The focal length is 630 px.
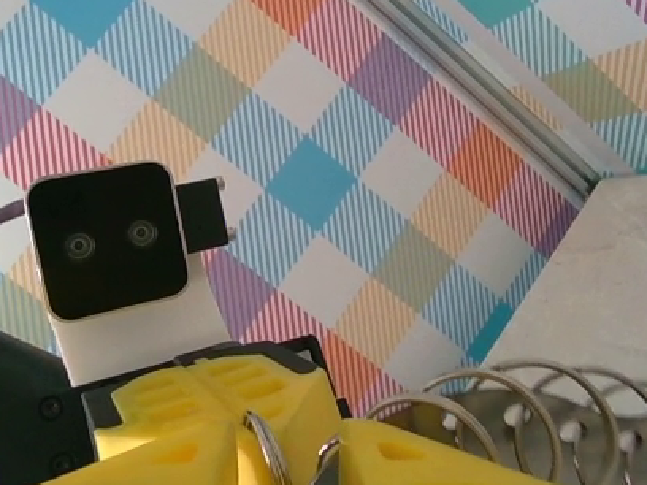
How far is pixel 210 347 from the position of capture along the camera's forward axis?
0.574 feet

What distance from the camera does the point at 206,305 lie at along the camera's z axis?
0.190 meters

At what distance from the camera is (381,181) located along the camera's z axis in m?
0.812

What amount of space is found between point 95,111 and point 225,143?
0.156 metres

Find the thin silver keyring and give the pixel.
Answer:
(276, 469)

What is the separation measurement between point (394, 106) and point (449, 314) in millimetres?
284

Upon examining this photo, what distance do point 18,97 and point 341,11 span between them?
40.9cm

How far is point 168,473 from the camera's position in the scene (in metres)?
0.073

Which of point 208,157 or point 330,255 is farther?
point 330,255

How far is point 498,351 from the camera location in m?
0.774

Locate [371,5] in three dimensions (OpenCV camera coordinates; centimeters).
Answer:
(6.2, -30.5, 79.5)

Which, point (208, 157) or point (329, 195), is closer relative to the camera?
point (208, 157)

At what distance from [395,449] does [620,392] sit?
585mm

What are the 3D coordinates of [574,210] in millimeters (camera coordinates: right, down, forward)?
(355, -47, 908)

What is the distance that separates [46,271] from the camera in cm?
16.7

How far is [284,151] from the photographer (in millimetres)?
770

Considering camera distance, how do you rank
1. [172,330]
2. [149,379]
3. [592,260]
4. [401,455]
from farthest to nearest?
[592,260] → [172,330] → [149,379] → [401,455]

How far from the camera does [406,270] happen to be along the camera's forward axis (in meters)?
0.825
